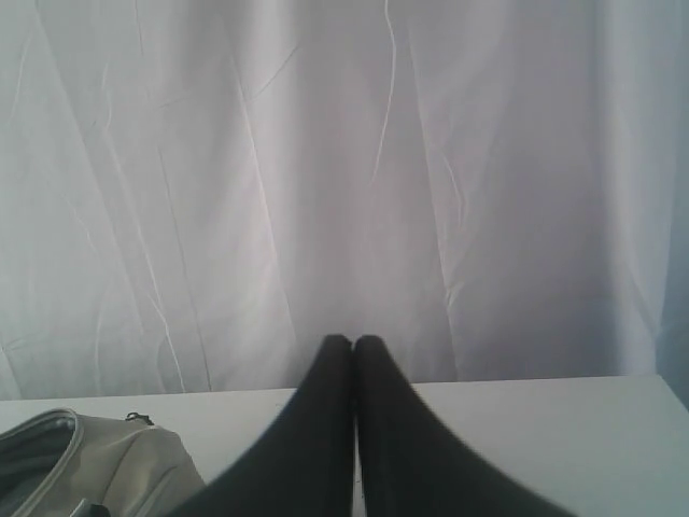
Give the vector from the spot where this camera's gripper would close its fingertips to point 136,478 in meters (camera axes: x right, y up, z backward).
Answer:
(-0.145, -0.136, -0.252)

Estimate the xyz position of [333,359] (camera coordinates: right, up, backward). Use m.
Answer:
(-0.002, -0.024, -0.102)

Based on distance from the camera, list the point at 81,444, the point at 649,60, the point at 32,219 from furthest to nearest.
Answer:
the point at 32,219
the point at 649,60
the point at 81,444

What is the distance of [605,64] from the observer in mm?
649

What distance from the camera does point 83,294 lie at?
2.847 ft

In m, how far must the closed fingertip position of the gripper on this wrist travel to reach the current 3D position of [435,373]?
0.711

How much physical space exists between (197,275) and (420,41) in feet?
1.516

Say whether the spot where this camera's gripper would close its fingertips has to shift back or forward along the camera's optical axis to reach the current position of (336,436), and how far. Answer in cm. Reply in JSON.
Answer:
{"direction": "back", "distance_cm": 4.3}

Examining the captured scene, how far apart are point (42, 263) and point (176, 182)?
287 mm

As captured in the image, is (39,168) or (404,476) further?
(39,168)

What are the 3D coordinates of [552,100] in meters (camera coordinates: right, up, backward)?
(0.263, 0.167, -0.669)

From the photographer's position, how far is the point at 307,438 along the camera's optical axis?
76 mm

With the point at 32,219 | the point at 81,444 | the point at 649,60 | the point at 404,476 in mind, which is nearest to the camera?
the point at 404,476

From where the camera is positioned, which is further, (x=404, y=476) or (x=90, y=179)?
(x=90, y=179)

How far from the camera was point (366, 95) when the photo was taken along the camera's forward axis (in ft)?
2.271

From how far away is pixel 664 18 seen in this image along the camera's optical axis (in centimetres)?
62.2

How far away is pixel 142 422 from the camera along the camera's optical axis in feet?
1.476

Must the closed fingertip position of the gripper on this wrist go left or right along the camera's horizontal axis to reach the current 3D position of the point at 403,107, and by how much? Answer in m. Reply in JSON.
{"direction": "right", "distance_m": 0.077}

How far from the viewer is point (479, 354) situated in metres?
0.782

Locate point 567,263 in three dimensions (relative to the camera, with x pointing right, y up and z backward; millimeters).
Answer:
(307, -40, -728)

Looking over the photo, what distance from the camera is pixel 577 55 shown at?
0.651m

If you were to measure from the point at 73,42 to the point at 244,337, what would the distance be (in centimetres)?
48.4

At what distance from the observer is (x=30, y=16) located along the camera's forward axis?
0.734m

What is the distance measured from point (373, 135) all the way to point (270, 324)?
1.072 feet

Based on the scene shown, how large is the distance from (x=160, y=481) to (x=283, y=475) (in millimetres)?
364

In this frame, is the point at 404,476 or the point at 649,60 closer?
the point at 404,476

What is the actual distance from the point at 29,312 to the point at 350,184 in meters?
0.601
